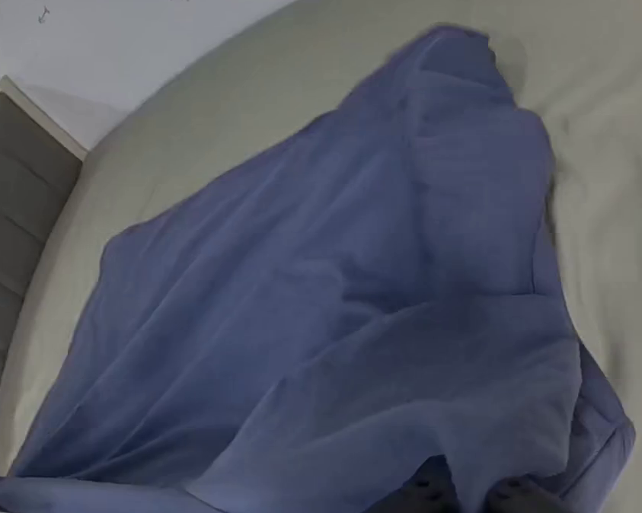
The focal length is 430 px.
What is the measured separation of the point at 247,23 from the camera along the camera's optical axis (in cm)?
94.7

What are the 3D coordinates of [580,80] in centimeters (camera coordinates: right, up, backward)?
(22.0, 16.6, -31.8)

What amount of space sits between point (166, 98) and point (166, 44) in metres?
0.16

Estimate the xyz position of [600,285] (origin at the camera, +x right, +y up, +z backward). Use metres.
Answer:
(0.169, -0.017, -0.224)

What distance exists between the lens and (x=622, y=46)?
313 millimetres

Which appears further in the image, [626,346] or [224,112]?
[224,112]

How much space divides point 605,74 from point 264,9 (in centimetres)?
83.0

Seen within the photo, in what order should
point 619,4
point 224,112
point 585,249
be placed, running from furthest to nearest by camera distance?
point 224,112, point 619,4, point 585,249

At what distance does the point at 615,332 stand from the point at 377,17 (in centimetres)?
57.3

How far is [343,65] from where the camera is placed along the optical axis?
55.1cm

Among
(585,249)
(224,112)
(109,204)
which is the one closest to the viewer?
(585,249)

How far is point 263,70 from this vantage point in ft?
2.29

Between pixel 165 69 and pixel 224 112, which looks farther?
pixel 165 69

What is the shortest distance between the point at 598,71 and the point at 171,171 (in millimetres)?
608

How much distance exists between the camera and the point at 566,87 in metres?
0.32

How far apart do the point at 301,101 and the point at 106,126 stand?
91.9 cm

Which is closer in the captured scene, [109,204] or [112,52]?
[109,204]

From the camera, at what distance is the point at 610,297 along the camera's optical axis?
217 millimetres

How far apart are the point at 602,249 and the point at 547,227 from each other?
4.1cm

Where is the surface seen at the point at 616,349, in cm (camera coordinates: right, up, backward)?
(16.5, -5.3, -20.0)

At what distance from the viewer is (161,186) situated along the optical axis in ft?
2.21

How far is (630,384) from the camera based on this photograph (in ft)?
0.61

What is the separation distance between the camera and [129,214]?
69.7cm
